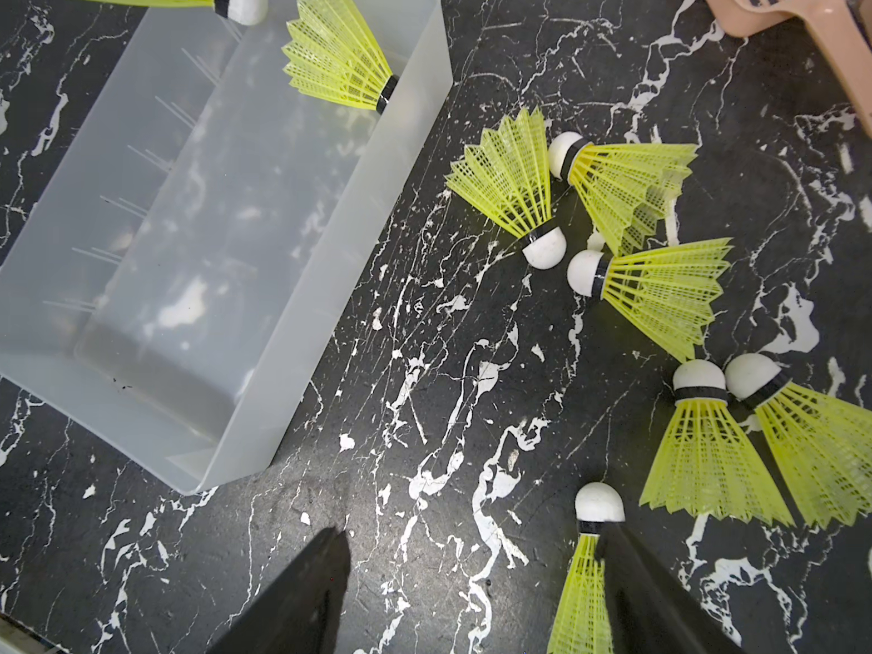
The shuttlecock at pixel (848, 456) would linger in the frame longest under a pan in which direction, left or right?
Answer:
right
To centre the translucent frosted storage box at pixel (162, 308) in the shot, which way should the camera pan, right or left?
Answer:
left
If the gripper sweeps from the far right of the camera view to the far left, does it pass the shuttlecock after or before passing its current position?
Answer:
before
